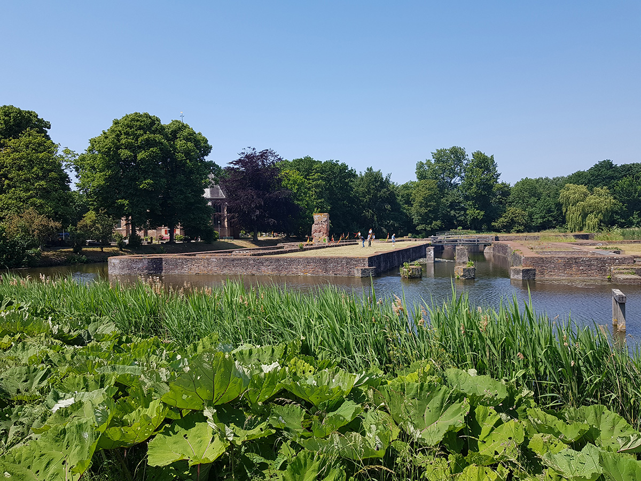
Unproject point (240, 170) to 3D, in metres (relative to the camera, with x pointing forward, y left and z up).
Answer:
(44.47, 8.63, 7.48)

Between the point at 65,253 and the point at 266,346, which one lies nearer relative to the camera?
the point at 266,346

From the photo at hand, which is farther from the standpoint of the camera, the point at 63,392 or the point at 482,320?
the point at 482,320

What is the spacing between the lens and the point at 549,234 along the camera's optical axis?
40.3 m

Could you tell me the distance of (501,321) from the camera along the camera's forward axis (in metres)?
3.89

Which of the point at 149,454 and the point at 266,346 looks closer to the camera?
the point at 149,454

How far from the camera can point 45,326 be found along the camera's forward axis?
11.5ft

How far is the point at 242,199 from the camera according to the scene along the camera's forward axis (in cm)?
4178

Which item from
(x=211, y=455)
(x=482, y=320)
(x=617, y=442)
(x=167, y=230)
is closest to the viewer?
(x=211, y=455)

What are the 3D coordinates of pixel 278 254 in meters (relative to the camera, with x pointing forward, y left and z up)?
(25.64, 2.59, -0.88)

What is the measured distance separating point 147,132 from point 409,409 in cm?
3632

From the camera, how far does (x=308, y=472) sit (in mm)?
1426

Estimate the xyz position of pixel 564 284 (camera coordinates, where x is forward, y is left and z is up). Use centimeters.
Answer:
(1435, -844, -153)

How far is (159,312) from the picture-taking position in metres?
6.10

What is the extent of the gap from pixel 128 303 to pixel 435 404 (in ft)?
17.8

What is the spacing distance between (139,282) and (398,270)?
15652mm

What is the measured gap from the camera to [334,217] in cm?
5275

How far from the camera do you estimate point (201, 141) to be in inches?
1558

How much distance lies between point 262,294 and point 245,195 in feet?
121

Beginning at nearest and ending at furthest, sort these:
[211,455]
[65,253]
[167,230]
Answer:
[211,455], [65,253], [167,230]

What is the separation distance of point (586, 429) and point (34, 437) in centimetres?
229

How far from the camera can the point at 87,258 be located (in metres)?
28.9

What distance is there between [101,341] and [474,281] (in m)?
15.3
